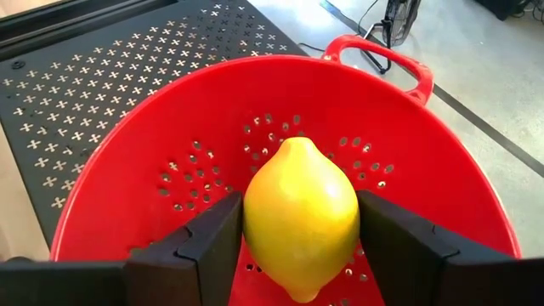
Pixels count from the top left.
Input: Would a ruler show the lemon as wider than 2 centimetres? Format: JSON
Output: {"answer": true}
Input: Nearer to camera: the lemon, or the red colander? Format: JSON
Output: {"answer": "lemon"}
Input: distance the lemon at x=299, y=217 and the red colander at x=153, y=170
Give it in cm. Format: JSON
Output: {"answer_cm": 7.3}
